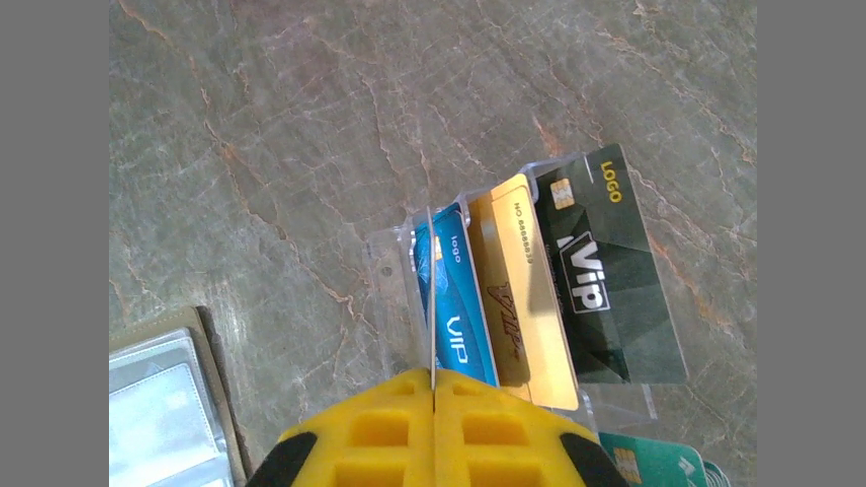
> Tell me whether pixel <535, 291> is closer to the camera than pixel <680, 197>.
Yep
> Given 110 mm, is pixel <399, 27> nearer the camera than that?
Nope
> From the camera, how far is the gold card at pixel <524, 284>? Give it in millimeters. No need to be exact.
The depth is 158 mm.
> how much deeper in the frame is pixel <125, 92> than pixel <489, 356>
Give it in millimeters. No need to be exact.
Around 98 mm deeper.
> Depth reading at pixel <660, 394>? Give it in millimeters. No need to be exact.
Estimated at 232 mm.
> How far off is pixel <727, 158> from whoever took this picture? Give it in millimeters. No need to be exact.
Roughly 260 mm.
